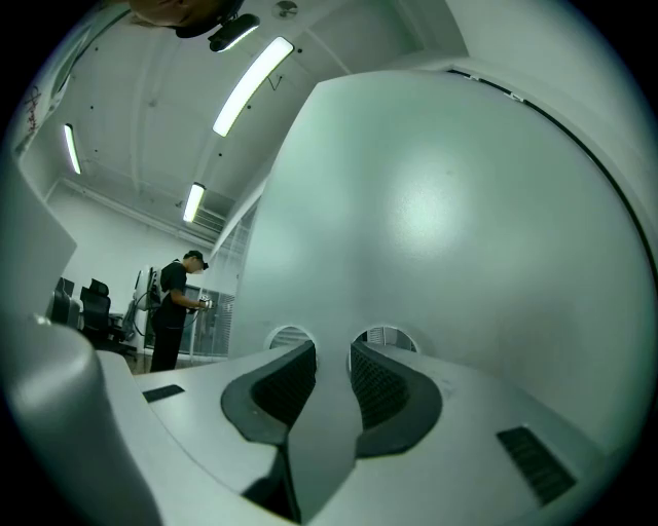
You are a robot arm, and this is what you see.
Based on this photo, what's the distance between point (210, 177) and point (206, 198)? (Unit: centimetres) 68.9 centimetres.
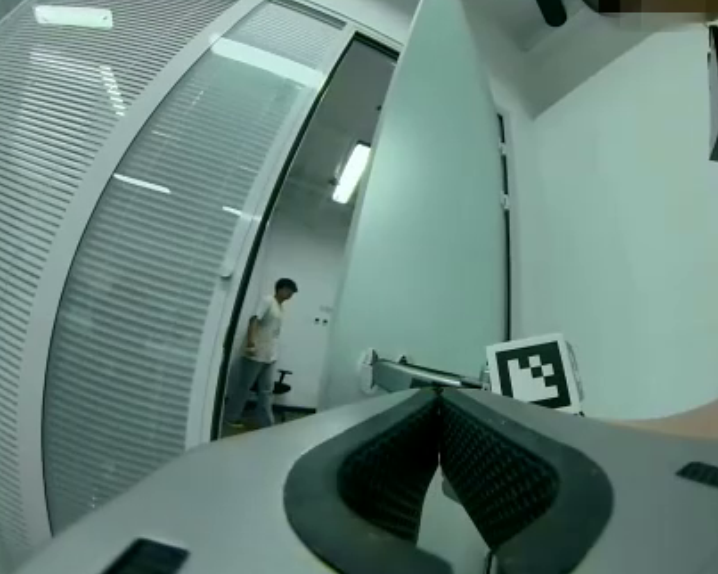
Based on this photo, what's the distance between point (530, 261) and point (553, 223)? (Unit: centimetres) 26.8 centimetres.
